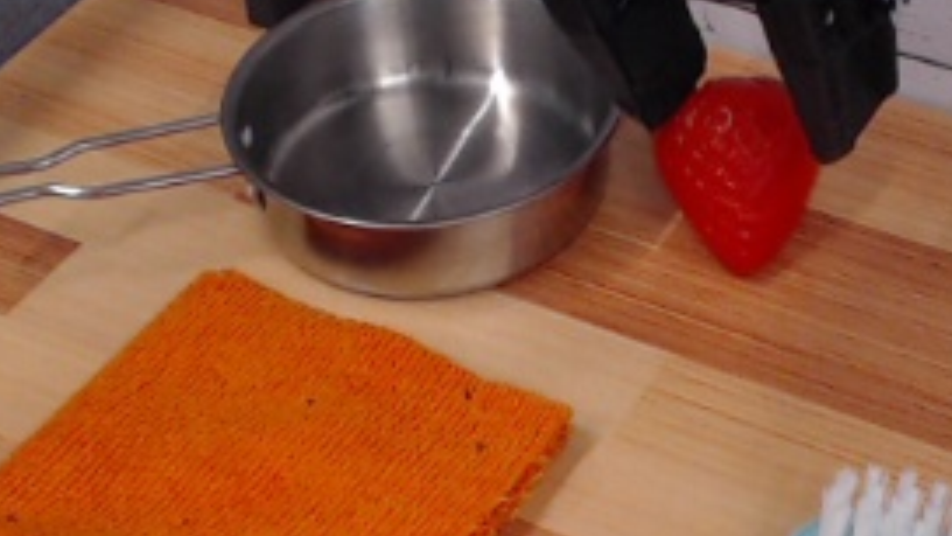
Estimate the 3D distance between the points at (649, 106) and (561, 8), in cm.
3.4
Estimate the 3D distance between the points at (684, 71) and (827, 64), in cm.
7.3
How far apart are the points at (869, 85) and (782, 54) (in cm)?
3.1
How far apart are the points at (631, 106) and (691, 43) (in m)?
0.02
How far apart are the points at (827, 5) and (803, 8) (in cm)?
0.6
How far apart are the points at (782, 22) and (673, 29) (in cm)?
6.7
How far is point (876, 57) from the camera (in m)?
0.47
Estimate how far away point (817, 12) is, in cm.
43.0
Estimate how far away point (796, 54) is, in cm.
44.2
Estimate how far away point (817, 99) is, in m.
0.45
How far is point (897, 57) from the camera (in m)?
0.46
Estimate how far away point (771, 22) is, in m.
0.44
